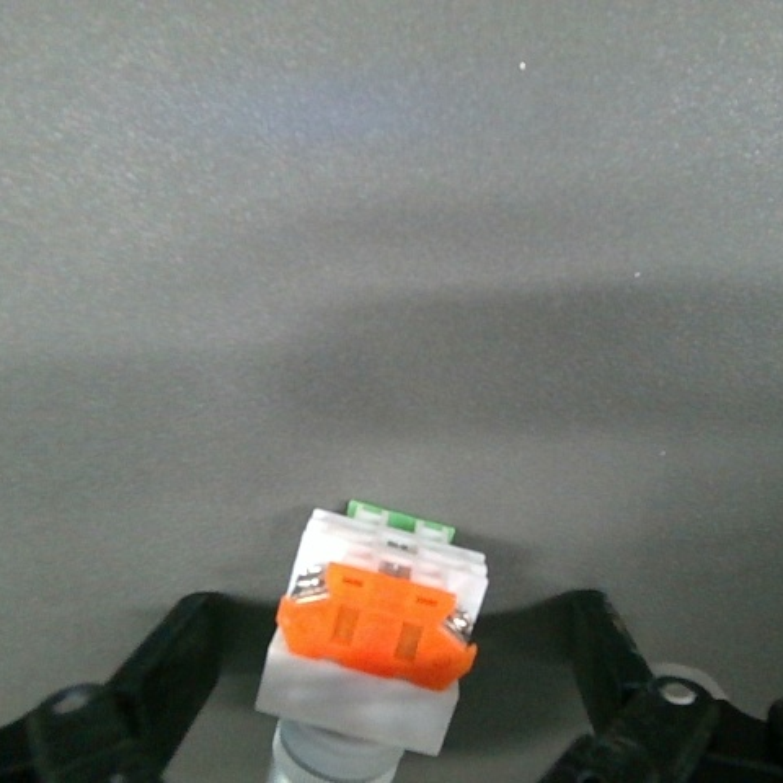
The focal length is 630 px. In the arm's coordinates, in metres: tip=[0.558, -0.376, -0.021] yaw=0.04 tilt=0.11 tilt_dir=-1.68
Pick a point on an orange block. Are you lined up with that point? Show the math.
Orange block: at (380, 630)
Where the gripper would land: (395, 637)
Gap right in the image ≈ 0.002 m
Gap up in the image ≈ 0.029 m
Image right, in the arm's axes = (cos(yaw), sin(yaw)) = (cos(0.04), sin(0.04)) = (0.999, 0.040)
Image up, in the arm's axes = (-sin(yaw), cos(yaw)) = (-0.040, 0.999)
Move = gap right × image right + gap up × image up = 0.002 × (0.999, 0.040) + 0.029 × (-0.040, 0.999) = (0.001, 0.029) m
Target = tip + move = (0.558, -0.376) + (0.001, 0.029) = (0.559, -0.347) m
Length of the move = √(0.001² + 0.029²) = 0.029 m
Lined up (within 0.02 m)? 0.029 ≥ 0.02, so no
